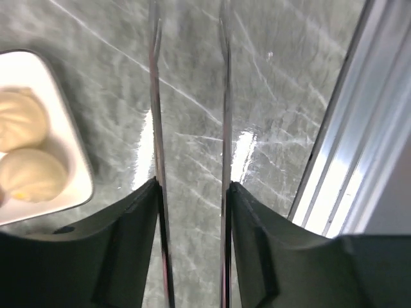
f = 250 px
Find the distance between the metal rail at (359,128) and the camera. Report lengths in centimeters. 26.8
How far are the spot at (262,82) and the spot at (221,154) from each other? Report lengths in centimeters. 8.6
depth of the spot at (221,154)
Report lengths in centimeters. 27.4
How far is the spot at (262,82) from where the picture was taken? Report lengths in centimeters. 25.4
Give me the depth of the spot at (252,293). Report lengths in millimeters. 79
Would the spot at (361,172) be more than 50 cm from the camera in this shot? no
